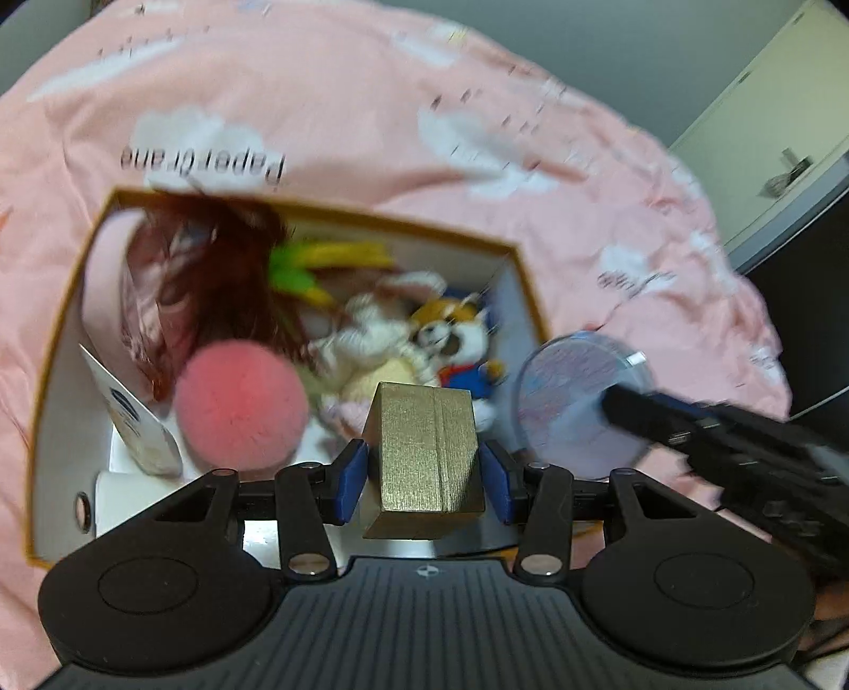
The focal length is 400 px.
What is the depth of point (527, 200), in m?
0.475
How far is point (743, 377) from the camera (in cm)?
51.1
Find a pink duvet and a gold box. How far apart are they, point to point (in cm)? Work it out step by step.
Pink duvet: at (393, 111), depth: about 39.3 cm
Gold box: at (419, 434), depth: about 13.6 cm
Difference in the image plane: about 31.1 cm
Depth difference = 39.3 - 13.6 = 25.7 cm
Total distance = sqrt(difference in the image plane^2 + depth difference^2) = sqrt(31.1^2 + 25.7^2) = 40.3 cm
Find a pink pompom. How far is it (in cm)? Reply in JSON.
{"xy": [240, 401], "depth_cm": 20.1}
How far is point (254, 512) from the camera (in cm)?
8.7
